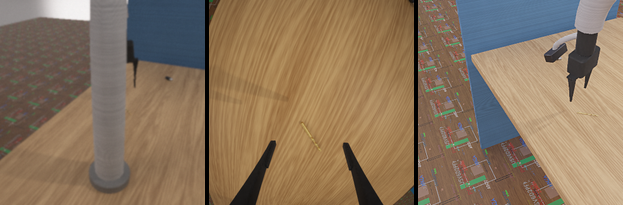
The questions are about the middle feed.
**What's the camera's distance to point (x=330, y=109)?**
approx. 174 millimetres

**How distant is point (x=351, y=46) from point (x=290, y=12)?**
approx. 89 millimetres

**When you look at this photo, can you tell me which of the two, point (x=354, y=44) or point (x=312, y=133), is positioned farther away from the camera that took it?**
point (x=312, y=133)

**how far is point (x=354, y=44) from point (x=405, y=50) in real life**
approx. 98 millimetres

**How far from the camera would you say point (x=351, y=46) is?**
approx. 150 millimetres

